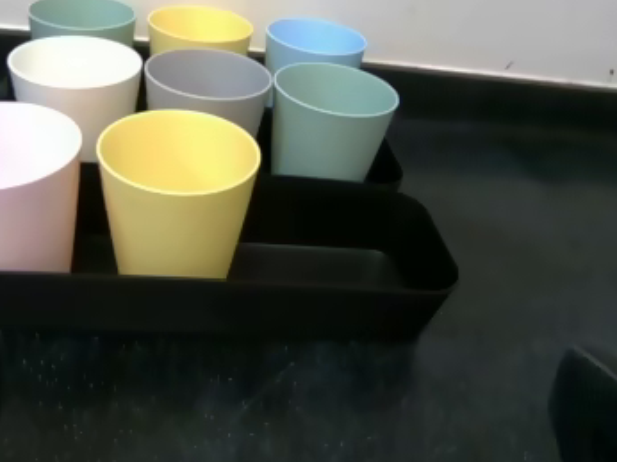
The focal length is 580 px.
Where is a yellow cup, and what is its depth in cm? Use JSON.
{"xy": [179, 156], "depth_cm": 31.8}
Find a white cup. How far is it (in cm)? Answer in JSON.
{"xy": [84, 57], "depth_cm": 37.5}
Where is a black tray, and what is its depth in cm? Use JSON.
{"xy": [345, 270], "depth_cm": 35.7}
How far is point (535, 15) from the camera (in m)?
0.525
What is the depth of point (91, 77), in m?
0.377
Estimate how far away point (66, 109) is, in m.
0.327
